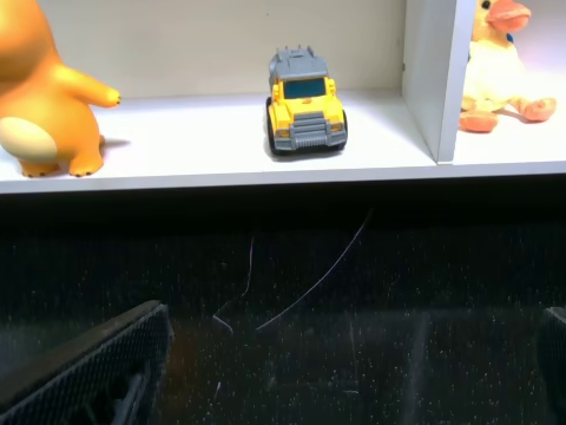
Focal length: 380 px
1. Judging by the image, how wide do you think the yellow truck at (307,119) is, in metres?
Roughly 0.060m.
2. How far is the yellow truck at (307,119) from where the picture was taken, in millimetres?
I'd say 309mm.
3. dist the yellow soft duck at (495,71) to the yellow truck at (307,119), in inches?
It comes to 8.1in.
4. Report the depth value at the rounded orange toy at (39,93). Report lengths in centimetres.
27.9cm.
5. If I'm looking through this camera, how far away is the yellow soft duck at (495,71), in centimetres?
37.6cm.
